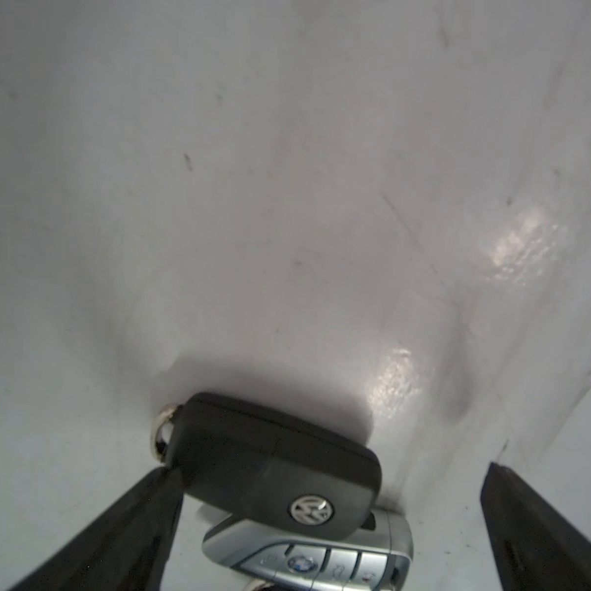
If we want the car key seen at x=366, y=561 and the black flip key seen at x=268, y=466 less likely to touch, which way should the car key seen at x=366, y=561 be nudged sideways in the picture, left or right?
right

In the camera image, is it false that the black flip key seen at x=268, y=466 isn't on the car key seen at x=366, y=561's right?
no

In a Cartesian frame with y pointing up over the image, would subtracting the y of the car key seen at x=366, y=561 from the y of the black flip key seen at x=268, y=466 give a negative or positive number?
positive

